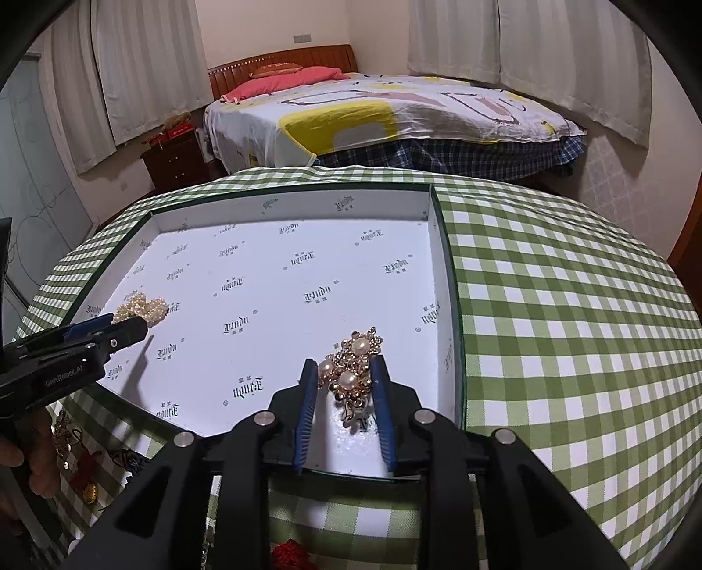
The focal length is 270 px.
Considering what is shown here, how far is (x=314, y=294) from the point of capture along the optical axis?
0.181 m

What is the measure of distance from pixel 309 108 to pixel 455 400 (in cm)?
50.9

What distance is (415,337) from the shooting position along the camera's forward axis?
0.150 metres

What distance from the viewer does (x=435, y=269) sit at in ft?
0.582

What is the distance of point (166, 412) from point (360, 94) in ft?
2.268

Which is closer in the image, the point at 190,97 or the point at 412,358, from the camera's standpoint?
the point at 412,358

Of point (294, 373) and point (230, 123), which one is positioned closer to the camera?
point (294, 373)

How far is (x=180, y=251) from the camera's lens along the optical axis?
0.801ft

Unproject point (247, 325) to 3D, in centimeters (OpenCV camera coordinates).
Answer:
(-6.3, 1.6, 17.0)

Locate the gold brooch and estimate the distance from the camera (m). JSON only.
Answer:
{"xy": [353, 366], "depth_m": 0.127}

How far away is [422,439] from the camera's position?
7.0cm

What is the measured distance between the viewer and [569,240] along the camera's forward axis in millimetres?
198

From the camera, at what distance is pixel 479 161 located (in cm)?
57.9

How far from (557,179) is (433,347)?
62.26 inches

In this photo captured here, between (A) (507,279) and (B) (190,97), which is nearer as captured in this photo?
(A) (507,279)

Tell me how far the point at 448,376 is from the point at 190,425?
5.65 inches

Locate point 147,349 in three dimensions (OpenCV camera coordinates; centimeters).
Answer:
(-15.1, 3.7, 16.5)

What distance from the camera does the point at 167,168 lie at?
5.033ft
